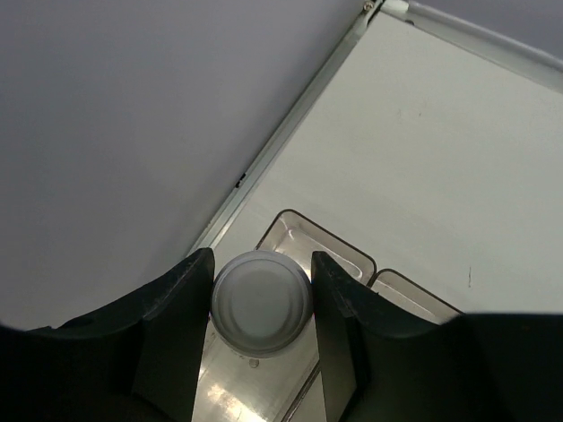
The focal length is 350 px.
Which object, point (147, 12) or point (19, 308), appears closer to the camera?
point (147, 12)

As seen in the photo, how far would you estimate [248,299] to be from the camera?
130 mm

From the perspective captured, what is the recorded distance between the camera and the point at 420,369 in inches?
1.78

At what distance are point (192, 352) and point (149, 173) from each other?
0.16m

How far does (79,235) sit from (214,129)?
13.0 cm

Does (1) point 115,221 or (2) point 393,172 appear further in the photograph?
(2) point 393,172

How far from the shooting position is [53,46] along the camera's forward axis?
142 millimetres

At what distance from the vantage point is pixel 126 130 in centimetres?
20.2

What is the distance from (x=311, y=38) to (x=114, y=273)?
284 mm

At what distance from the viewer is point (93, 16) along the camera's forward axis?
0.492ft

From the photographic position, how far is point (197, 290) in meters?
0.12

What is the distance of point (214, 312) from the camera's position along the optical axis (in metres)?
0.13

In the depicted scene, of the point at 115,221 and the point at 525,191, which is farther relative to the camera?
the point at 525,191

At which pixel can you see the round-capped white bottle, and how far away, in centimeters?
(261,304), 12.9 centimeters

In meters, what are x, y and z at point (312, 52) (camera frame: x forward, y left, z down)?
(0.355, -0.031, -0.160)

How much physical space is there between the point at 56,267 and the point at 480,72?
0.38 m

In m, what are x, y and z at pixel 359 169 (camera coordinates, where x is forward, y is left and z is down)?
(0.313, -0.070, -0.036)

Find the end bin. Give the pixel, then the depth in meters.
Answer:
(302, 233), 0.295 meters

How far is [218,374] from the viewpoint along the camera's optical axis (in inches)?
11.02
